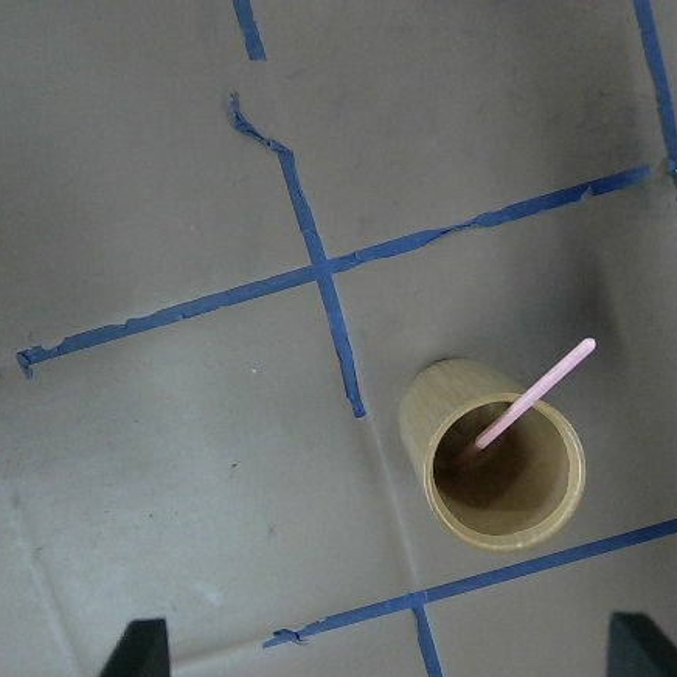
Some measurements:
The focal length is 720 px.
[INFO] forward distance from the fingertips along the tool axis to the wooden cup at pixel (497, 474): 28.8 centimetres.
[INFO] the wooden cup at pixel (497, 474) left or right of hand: Right.
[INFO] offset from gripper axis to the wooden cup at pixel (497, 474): Right: 9.1 centimetres, down: 3.3 centimetres.
